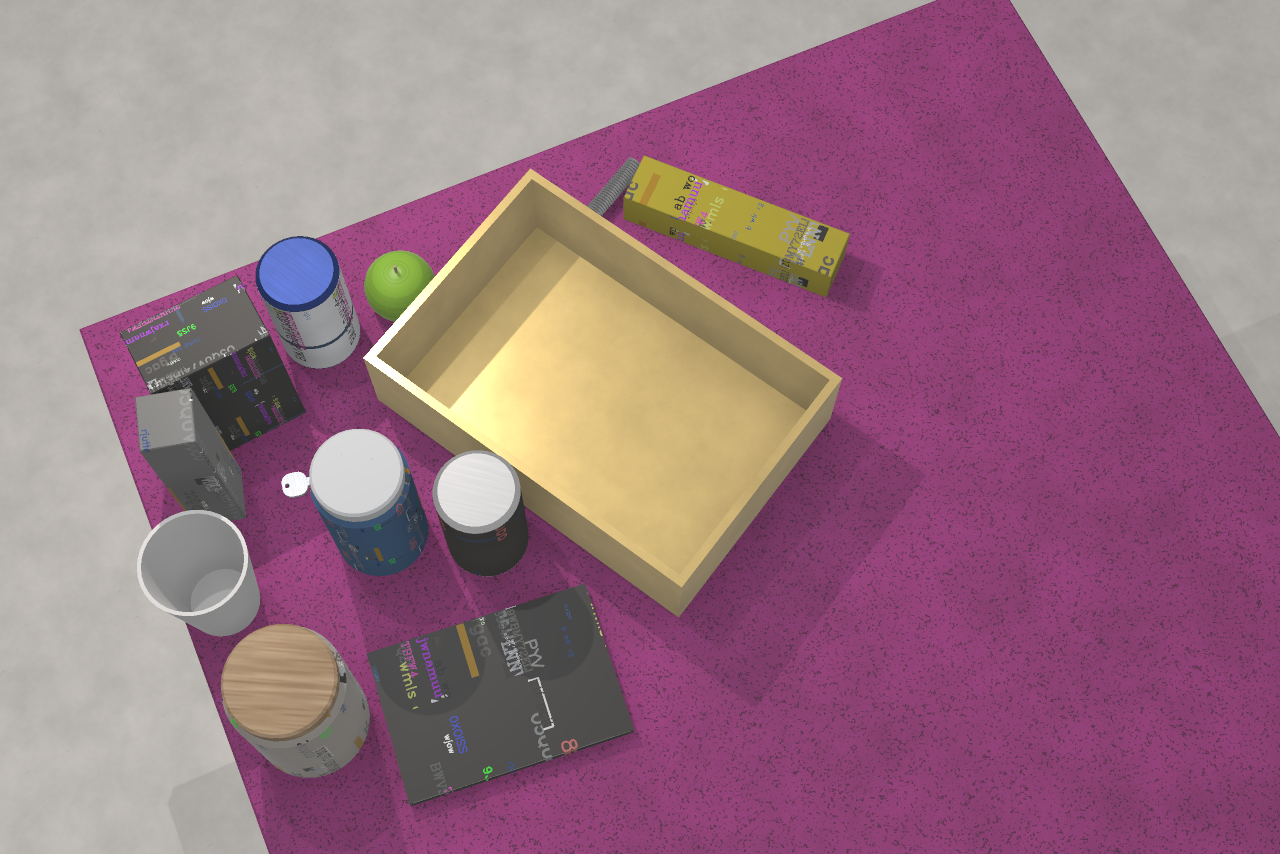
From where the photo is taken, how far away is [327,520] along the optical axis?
1287 mm

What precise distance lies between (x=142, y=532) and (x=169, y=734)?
0.262m

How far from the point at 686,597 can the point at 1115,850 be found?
379 millimetres

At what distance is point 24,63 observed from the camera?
2.439 metres

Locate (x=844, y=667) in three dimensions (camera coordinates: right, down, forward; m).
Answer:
(0.162, 0.190, 1.377)

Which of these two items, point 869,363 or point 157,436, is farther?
point 869,363

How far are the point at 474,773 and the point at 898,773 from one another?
0.327m

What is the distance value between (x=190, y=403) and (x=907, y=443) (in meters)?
0.579

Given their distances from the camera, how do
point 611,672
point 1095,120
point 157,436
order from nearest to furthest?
1. point 157,436
2. point 611,672
3. point 1095,120

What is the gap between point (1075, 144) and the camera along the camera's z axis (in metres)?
1.549

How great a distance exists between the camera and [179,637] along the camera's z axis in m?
2.143

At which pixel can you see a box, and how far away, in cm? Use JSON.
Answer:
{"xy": [218, 361], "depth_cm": 129.8}

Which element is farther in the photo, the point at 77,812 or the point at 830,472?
the point at 77,812

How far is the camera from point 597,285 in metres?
1.493

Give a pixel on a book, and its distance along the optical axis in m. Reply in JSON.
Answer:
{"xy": [499, 694], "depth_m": 1.355}

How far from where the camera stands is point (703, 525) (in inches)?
55.73

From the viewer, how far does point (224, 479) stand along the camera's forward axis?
4.412 feet

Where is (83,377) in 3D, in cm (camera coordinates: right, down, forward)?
(-72.6, -6.5, 226.8)

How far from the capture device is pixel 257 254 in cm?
233.4
